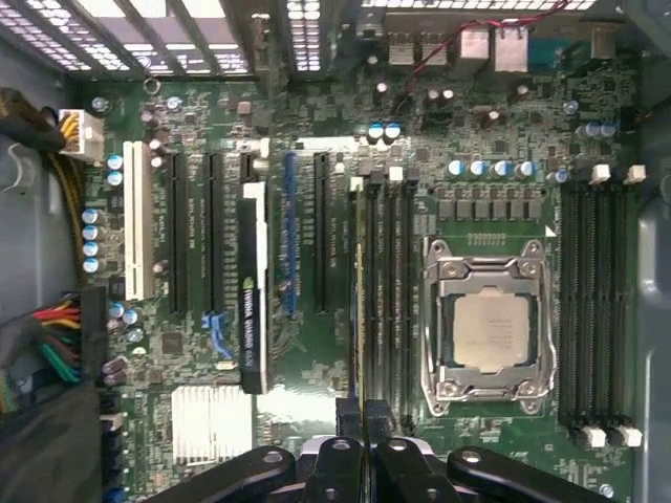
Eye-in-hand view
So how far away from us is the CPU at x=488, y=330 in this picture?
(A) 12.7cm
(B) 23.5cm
B

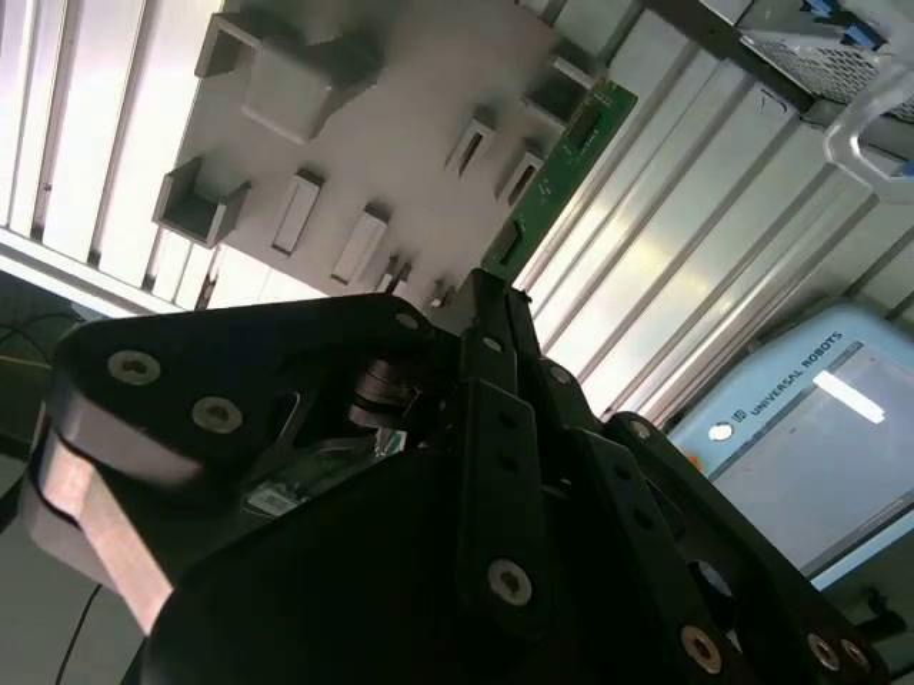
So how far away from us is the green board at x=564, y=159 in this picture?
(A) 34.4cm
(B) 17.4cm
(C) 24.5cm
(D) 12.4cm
B

